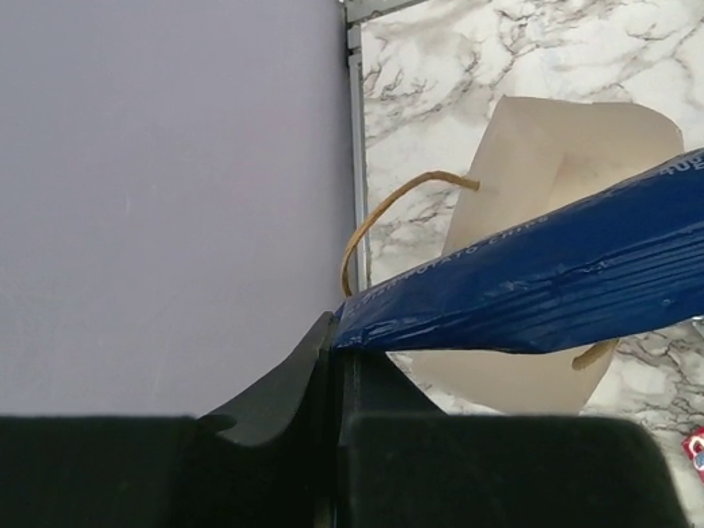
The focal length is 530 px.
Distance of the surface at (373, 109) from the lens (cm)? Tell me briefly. Around 54.1cm.
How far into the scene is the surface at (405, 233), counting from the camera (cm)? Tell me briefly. Close to 52.2cm.
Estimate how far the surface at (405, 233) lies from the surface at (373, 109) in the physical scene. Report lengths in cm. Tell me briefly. Straight line: 13.4cm.
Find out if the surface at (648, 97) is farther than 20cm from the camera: Yes.
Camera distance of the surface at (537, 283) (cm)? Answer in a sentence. It's roughly 10.3cm from the lens.
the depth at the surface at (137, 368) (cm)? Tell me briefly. Close to 35.6cm.
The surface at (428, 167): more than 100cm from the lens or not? No.
